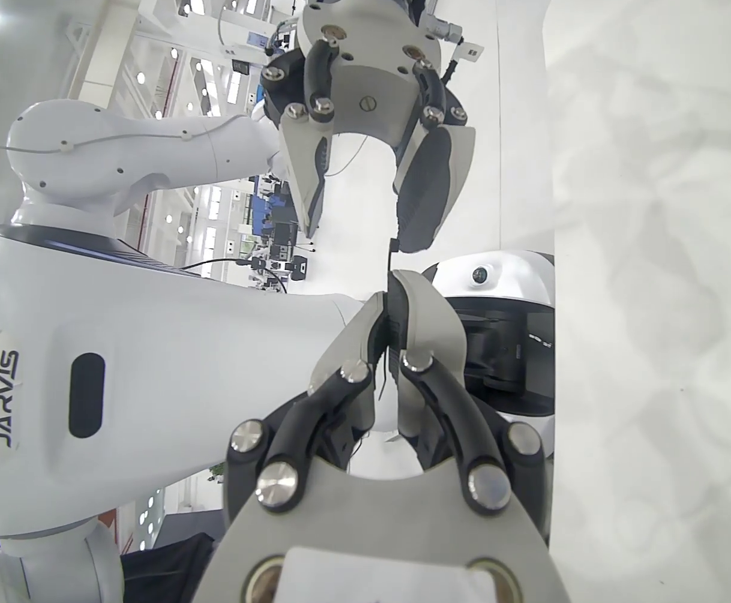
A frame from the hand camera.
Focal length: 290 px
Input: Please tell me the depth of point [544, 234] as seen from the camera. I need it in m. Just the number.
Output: 1.030
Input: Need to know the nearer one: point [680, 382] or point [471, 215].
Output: point [680, 382]
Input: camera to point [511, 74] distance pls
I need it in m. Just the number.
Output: 1.180
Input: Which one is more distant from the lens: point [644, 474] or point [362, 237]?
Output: point [362, 237]
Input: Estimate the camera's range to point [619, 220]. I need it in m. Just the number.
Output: 0.217
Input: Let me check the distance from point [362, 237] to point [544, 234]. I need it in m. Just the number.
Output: 1.741
